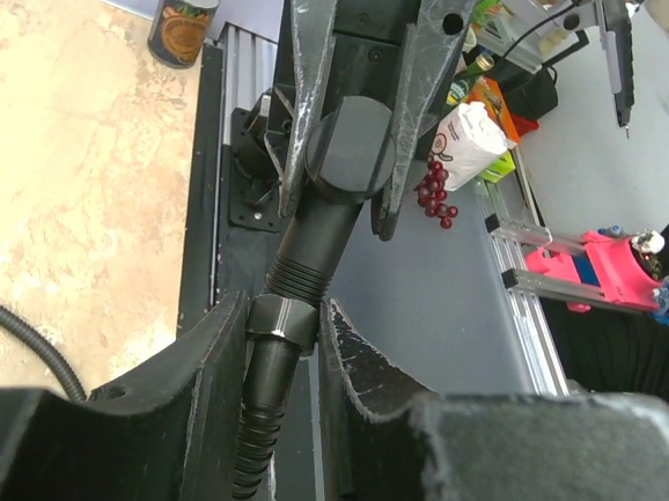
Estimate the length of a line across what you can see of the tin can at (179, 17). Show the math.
Actual size ≈ 7.0 cm
Edge pixels: (156, 11), (209, 26)
Size in the image = sqrt((209 - 156)^2 + (26 - 11)^2) = 55 px
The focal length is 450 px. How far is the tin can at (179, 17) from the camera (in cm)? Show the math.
Depth = focal length * actual size / size in the image = 450 * 7.0 / 55 = 57.3 cm
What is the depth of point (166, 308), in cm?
47.5
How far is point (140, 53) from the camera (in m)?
0.634
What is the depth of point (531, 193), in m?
2.607
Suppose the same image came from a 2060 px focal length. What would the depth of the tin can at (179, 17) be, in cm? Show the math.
Depth = focal length * actual size / size in the image = 2060 * 7.0 / 55 = 262.2 cm
